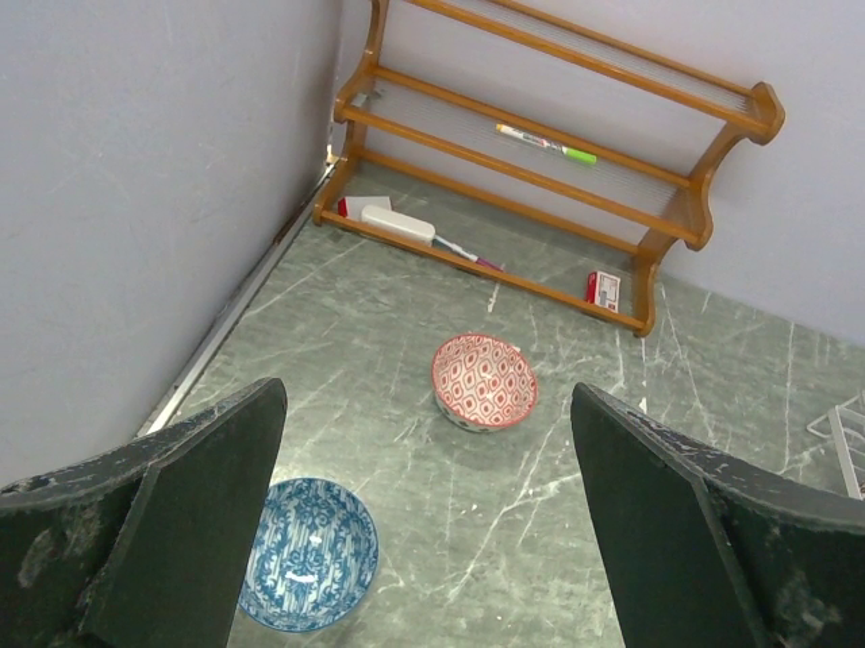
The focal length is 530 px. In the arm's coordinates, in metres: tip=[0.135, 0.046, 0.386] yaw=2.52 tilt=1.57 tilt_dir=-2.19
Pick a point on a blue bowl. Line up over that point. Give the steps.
Blue bowl: pixel (314, 559)
Spot straight below the gripper: (319, 624)
Offset right in the picture ≈ -0.009 m
Offset up in the picture ≈ 0.059 m
Picture right, in the arm's axes = (cos(yaw), sin(yaw)) = (cos(2.52), sin(2.52)) = (-0.813, 0.582)
Picture up, in the arm's axes = (-sin(yaw), cos(yaw)) = (-0.582, -0.813)
Move = offset right * picture right + offset up * picture up = -0.009 * (-0.813, 0.582) + 0.059 * (-0.582, -0.813) = (-0.027, -0.053) m
New position = tip + move = (0.135, 0.046) + (-0.027, -0.053) = (0.108, -0.007) m
Distance to move = sqrt((-0.027)^2 + (-0.053)^2) = 0.059 m
Lined up already (within 0.02 m)? 0.059 >= 0.02, so no
